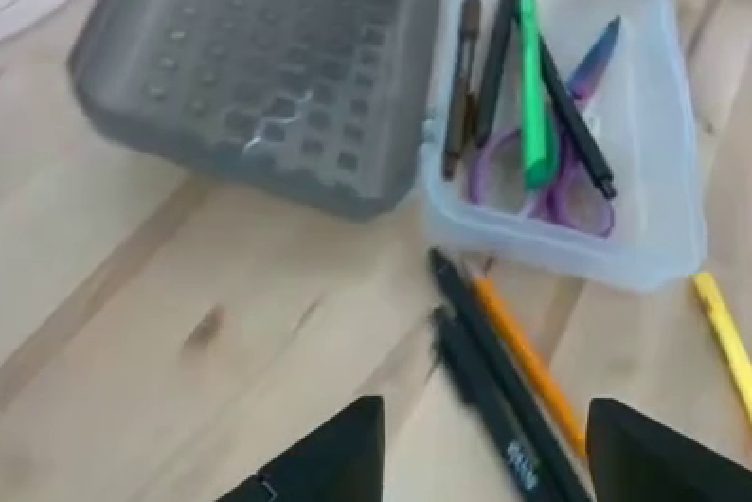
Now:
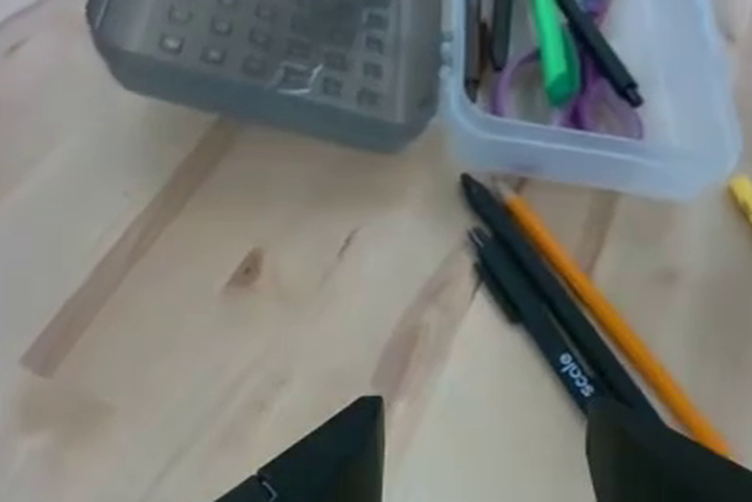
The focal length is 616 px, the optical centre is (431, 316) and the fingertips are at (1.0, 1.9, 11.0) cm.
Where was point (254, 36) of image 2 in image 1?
[240, 90]
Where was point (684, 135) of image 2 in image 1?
[653, 232]
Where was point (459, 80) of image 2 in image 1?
[437, 159]
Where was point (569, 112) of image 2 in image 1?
[544, 197]
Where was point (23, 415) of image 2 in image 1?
out of view
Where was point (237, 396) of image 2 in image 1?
[184, 460]
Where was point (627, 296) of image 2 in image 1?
[581, 383]
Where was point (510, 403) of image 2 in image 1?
[455, 489]
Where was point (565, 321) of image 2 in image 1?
[517, 407]
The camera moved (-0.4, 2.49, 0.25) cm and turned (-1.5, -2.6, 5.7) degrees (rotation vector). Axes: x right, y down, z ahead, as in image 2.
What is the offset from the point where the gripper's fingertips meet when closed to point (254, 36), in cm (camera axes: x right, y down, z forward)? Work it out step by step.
Same point in image 1: (240, 90)
Lens distortion: small
Without the rotation = (240, 90) rotated by (1.5, 2.6, -5.7) degrees = (246, 94)
Shift in y = 94 - 36 = 58 px
Pixels from centre = 94 - 316 = -222 px
Depth = (focal length · move down - pixels from centre · move ahead) / shift = (616 · 2.49 - (-222) · 0.25) / 58 = (1533.84 - (-55.5)) / 58 = 1589.34 / 58 = 27.4 cm
Right of the camera = (x - centre x) · depth / focal length = (254 - 431) · 27.4 / 616 = -7.9 cm
Down from the camera = (y - centre y) · depth / focal length = (36 - 316) · 27.4 / 616 = -12.5 cm
From the fingertips = (right, down, depth) - fingertips = (-7.9, -12.5, 27.4) - (1.0, 1.9, 11.0) = (-8.9, -14.4, 16.4) cm
Between the fingers? no
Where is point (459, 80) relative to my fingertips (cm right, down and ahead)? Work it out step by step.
Same point in image 1: (437, 159)
Lens distortion: small
Without the rotation = (437, 159) rotated by (1.5, 2.6, -5.7) degrees = (449, 140)
Shift in y = 140 - 80 = 60 px
Pixels from centre = 140 - 316 = -176 px
Depth = (focal length · move down - pixels from centre · move ahead) / shift = (616 · 2.49 - (-176) · 0.25) / 60 = (1533.84 - (-44)) / 60 = 1577.84 / 60 = 26.3 cm
Right of the camera = (x - centre x) · depth / focal length = (459 - 431) · 26.3 / 616 = 1.2 cm
Down from the camera = (y - centre y) · depth / focal length = (80 - 316) · 26.3 / 616 = -10.1 cm
From the fingertips = (right, down, depth) - fingertips = (1.2, -10.1, 26.3) - (1.0, 1.9, 11.0) = (0.2, -12.0, 15.3) cm
Between the fingers? no
